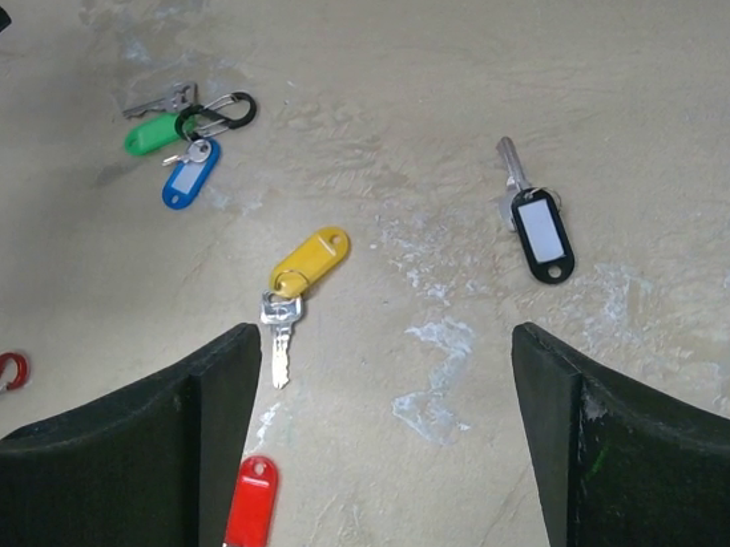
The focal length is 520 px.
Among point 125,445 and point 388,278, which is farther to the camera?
point 388,278

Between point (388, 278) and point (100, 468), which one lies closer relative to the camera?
point (100, 468)

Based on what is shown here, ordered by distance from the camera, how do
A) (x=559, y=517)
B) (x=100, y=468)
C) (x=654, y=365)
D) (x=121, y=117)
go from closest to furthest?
(x=100, y=468), (x=559, y=517), (x=654, y=365), (x=121, y=117)

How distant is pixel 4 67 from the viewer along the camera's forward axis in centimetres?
38.8

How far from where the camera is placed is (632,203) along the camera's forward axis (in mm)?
250

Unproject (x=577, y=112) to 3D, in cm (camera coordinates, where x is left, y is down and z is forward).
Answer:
(-11.2, -8.5, 27.0)

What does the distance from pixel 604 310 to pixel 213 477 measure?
0.642 feet

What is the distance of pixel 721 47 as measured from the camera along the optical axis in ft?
0.852

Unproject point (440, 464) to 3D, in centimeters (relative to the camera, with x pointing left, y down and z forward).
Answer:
(-3.5, 8.9, 24.1)

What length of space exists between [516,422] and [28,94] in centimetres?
38.7

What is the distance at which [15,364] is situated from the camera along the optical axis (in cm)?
31.4

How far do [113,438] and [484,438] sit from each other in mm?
196

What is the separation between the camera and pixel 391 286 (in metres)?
0.270

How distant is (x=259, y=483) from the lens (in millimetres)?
257

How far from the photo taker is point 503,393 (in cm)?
24.2

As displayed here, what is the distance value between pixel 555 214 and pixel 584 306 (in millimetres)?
46

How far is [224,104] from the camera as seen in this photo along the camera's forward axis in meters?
0.328

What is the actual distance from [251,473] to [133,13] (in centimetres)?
32.0

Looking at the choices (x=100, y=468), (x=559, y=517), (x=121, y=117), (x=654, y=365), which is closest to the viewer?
(x=100, y=468)

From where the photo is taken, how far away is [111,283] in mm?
314

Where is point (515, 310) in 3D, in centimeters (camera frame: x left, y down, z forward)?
(-7.3, 1.8, 25.1)

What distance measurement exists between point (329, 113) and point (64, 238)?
18.3 cm

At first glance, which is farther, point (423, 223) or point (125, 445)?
point (423, 223)
